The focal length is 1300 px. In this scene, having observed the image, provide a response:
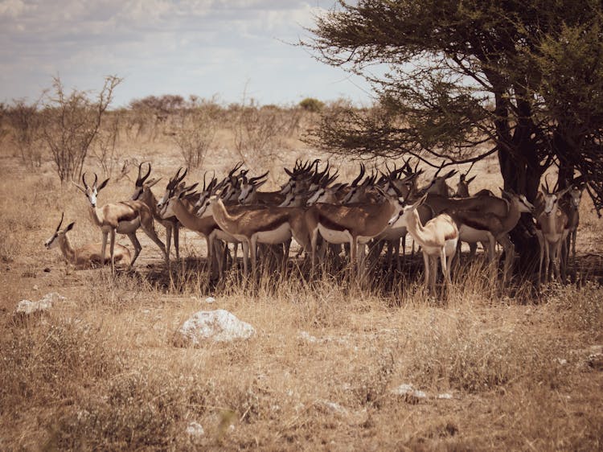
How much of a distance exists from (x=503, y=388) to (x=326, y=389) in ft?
4.81

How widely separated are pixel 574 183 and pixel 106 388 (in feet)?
33.6

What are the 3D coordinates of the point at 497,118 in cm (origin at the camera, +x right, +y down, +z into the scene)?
(262, -144, 1734)

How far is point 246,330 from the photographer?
13.3m

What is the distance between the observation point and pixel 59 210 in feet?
99.7

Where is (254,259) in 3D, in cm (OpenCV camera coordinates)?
(-68, 48, 1862)

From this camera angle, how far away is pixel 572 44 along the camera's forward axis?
49.4ft

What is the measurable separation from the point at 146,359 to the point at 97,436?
2671 millimetres

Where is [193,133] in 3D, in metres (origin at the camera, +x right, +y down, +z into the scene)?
(-3.57, -3.07, 42.81)

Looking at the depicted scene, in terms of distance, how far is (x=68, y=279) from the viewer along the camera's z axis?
19953 mm

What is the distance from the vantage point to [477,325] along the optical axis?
46.0 feet

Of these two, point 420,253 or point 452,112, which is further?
point 420,253

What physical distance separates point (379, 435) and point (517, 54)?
9.84 m

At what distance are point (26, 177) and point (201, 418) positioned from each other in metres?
31.5

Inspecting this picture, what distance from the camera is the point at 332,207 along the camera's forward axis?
1830 cm

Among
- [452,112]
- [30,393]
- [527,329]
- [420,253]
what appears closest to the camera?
[30,393]

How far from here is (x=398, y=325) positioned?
14477 millimetres

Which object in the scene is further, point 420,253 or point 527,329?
point 420,253

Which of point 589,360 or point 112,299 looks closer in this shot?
point 589,360

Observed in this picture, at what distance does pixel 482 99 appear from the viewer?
1834 cm

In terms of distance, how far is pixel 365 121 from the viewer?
2059cm

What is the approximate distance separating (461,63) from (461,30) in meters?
1.05

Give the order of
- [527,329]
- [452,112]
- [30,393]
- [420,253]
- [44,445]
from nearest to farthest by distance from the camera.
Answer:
[44,445], [30,393], [527,329], [452,112], [420,253]
